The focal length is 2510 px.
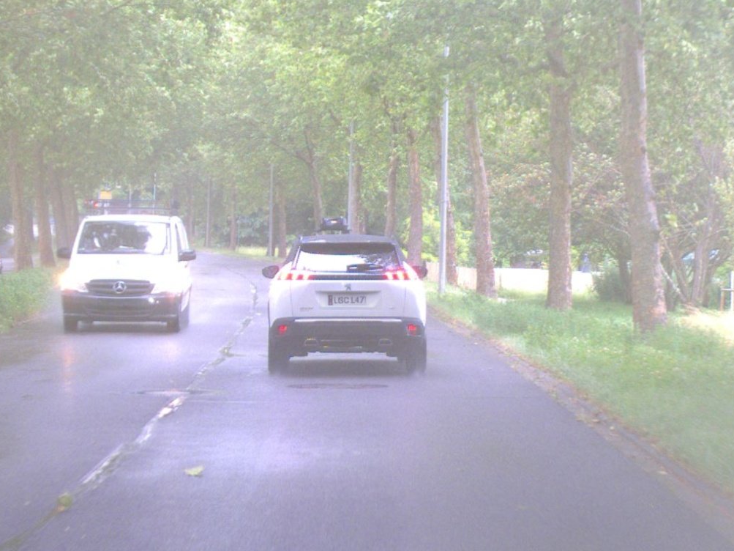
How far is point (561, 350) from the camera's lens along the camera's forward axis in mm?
30573

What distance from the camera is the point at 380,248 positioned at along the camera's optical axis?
27.1m

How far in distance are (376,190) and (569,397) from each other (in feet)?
12.6

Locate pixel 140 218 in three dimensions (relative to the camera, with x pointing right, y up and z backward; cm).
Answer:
(-377, 94, -4195)

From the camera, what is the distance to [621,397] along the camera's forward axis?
73.4 ft

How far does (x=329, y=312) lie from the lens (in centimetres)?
2674

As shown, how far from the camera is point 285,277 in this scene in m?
29.0

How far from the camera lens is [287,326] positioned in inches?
1050

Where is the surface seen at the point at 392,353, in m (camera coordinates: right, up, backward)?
(0.28, -0.85, -27.46)

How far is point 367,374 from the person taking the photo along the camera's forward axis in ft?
89.5

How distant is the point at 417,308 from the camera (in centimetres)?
2681

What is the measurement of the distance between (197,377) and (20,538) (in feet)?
46.6

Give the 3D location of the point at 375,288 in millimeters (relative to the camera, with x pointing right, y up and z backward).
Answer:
(83, -136, -26736)

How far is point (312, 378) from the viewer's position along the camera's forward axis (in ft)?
88.1
